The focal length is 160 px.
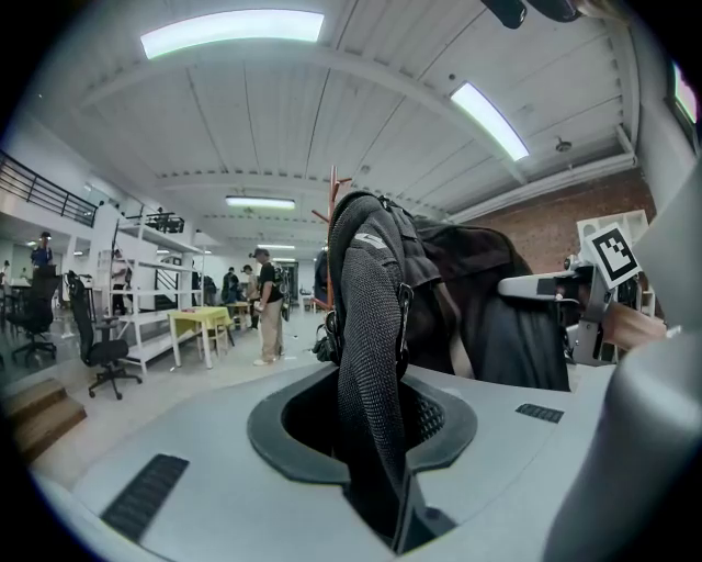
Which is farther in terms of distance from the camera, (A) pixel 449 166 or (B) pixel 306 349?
(B) pixel 306 349

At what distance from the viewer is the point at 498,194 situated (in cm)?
248.1

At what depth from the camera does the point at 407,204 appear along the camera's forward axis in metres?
3.216

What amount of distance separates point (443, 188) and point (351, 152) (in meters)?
1.842

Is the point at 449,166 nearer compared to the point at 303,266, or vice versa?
the point at 449,166

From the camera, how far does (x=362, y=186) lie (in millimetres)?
2757

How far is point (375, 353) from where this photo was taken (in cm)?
7.3

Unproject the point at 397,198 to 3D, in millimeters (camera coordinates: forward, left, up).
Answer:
(3119, -903, 1696)

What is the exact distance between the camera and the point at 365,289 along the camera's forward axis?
84 mm

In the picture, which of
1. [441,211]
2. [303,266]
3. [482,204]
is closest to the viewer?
[482,204]

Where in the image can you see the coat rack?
(332,209)

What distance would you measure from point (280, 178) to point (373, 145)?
1.581 m

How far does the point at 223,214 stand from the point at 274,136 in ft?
9.948

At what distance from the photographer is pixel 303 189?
2.527m

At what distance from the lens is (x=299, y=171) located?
7.538ft

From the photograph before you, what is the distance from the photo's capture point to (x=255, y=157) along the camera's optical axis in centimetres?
183.2

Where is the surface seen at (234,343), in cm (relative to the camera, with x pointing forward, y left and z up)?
(277.7, 237.3, -123.7)

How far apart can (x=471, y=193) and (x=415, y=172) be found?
54.01 inches
